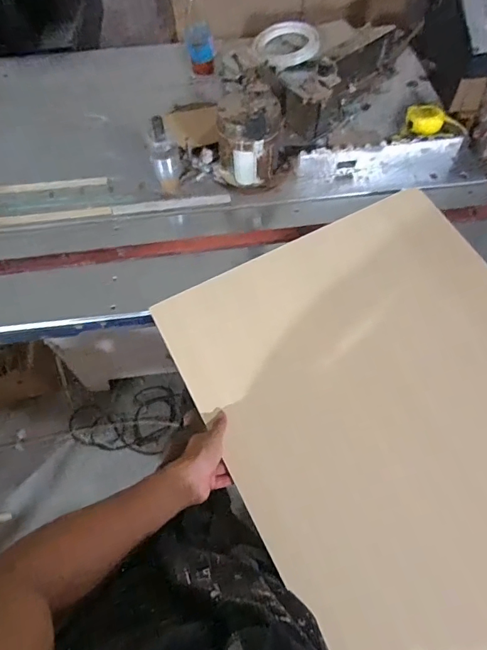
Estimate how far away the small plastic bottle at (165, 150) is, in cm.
80.2
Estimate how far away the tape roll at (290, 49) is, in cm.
108.3
